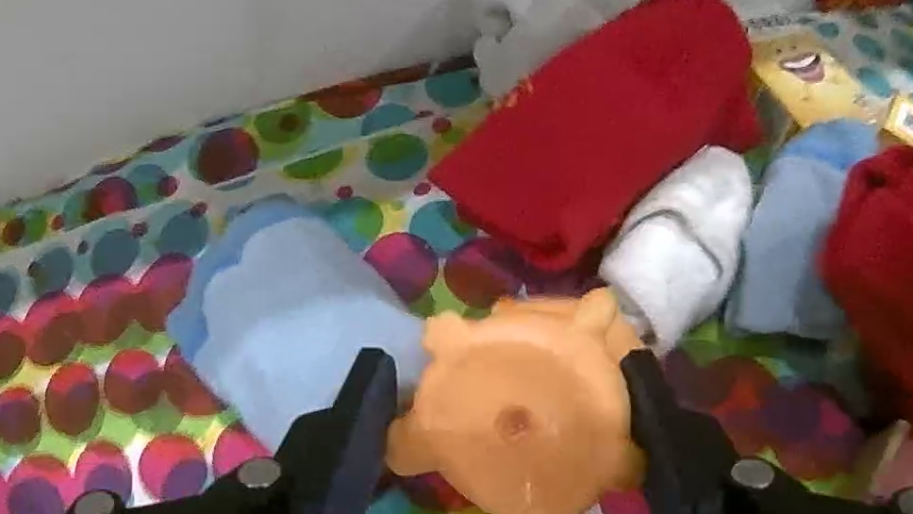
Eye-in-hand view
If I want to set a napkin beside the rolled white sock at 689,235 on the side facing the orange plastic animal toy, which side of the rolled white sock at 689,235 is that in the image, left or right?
left
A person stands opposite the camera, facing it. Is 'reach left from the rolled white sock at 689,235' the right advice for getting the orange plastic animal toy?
no
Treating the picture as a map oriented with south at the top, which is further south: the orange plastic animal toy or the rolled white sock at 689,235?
the rolled white sock
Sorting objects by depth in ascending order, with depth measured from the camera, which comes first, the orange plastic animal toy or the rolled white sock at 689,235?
the orange plastic animal toy
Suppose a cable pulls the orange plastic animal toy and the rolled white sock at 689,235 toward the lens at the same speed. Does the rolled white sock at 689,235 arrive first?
no
